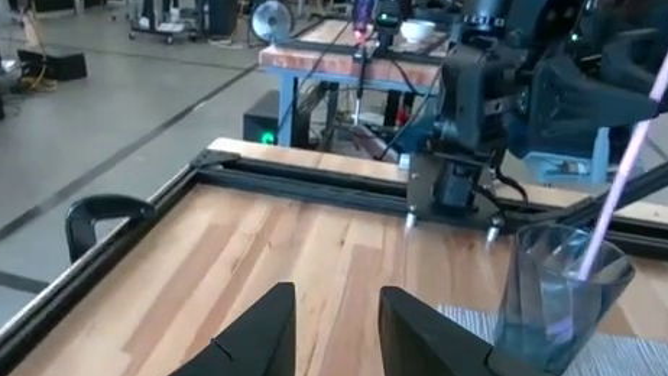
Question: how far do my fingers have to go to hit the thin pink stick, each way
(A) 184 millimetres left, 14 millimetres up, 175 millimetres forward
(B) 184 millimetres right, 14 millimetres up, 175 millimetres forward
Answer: (B)

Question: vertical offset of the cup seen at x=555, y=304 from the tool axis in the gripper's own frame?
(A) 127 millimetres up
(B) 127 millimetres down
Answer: (B)

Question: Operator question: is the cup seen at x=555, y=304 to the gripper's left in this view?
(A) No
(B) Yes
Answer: (A)

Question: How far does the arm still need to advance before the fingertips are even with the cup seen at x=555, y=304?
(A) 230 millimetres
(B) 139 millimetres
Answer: (A)

